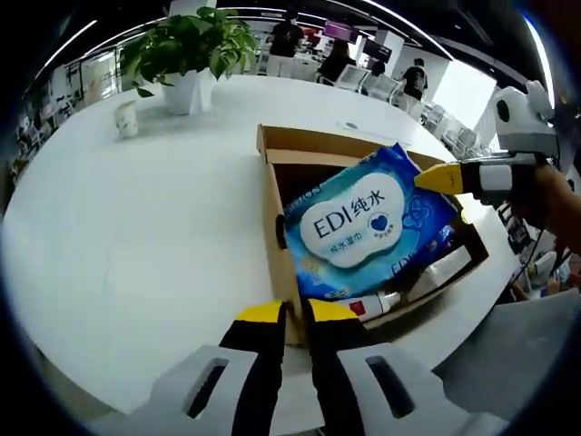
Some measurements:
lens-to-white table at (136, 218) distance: 198mm.
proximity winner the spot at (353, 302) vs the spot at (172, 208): The spot at (353, 302).
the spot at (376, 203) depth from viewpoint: 168mm.
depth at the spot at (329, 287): 169mm.
